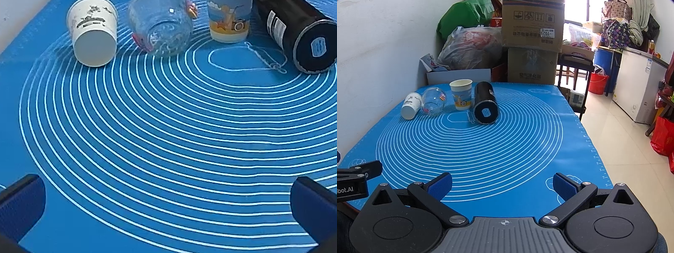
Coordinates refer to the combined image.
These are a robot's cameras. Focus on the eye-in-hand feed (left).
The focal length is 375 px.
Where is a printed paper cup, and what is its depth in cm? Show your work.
Position in the image: (229, 5)
Endpoints: (207, 5), (252, 5)
Apparent size = 252 − 207 = 45 px
Actual size ≈ 5.6 cm
Distance = focal length × actual size ÷ apparent size = 375 × 5.6 ÷ 45 = 46.7 cm
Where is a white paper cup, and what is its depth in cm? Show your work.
Position in the image: (92, 30)
Endpoints: (67, 32), (117, 32)
Apparent size = 117 − 67 = 50 px
Actual size ≈ 5.9 cm
Distance = focal length × actual size ÷ apparent size = 375 × 5.9 ÷ 50 = 44.2 cm
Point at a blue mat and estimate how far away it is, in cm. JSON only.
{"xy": [219, 138], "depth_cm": 32.6}
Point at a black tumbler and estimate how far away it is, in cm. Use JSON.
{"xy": [299, 23], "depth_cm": 38.3}
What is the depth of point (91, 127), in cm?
34.7
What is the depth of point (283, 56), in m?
0.44
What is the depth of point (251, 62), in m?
0.43
